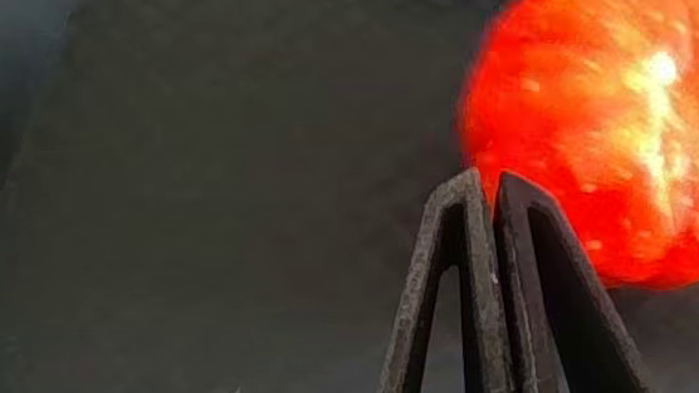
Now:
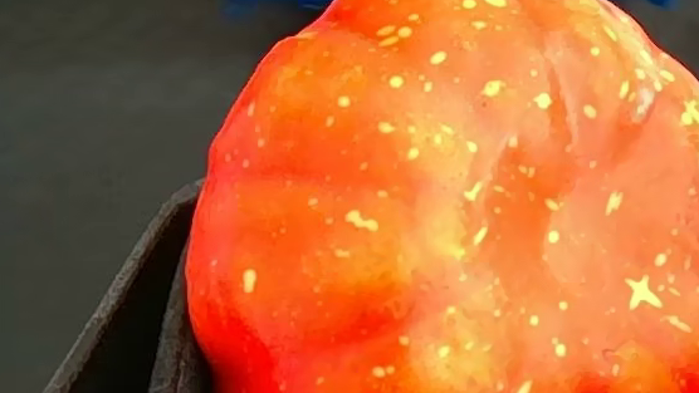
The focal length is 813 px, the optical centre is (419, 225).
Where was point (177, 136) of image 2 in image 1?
[292, 17]
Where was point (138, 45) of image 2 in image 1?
out of view
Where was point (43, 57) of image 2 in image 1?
out of view
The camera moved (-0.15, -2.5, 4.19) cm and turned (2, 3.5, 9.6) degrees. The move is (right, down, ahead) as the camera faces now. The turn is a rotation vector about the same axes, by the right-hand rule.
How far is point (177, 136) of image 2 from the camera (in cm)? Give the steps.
Match in image 1: (292, 17)
Lens distortion: small
Without the rotation = (292, 17) rotated by (-2, -3.5, -9.6) degrees = (211, 73)
Disparity in y = 73 - 136 = -63 px
Pixels from centre = 73 - 225 = -152 px
Depth = (focal length × move down - pixels from centre × move ahead) / disparity = (813 × (-2.5) - (-152) × 4.19) / (-63) = (-2032.5 - (-636.88)) / (-63) = -1395.62 / (-63) = 22.2 cm
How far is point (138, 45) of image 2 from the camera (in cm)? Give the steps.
Match in image 1: out of view, so can't triangulate
Estimated depth ≈ 23.3 cm
